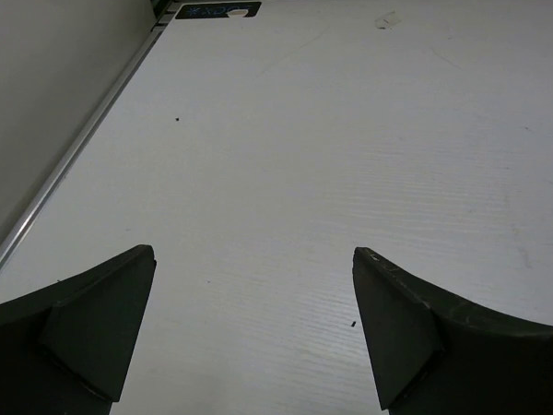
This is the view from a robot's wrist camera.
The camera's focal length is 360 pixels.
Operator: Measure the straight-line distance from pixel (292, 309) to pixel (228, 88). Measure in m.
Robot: 0.238 metres
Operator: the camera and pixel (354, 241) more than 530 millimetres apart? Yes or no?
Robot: no
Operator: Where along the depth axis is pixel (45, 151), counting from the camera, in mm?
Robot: 397 millimetres
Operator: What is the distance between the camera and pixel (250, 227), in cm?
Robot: 27.0 centimetres
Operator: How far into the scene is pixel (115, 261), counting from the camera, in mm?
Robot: 119 millimetres
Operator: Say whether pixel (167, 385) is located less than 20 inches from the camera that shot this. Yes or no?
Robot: yes
